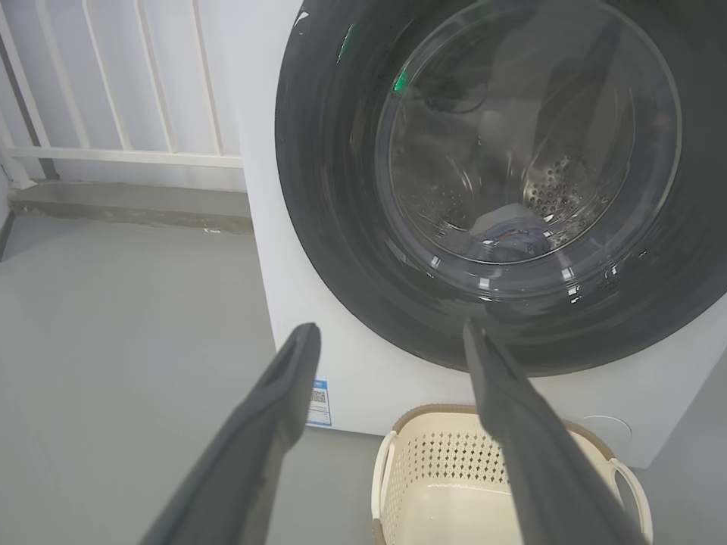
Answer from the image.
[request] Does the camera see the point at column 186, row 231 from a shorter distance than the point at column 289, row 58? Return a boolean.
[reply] False
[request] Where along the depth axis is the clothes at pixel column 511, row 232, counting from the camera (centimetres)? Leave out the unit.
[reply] 41.3
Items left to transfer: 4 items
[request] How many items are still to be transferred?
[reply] 4 items
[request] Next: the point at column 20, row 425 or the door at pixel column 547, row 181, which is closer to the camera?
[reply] door at pixel column 547, row 181
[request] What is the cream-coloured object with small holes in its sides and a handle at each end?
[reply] It is a laundry basket.
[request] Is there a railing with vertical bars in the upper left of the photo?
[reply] Yes, there is.
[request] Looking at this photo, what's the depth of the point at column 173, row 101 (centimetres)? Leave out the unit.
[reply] 123.5
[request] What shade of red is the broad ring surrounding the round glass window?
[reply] The broad ring around the round glass window is dark grey, not red.
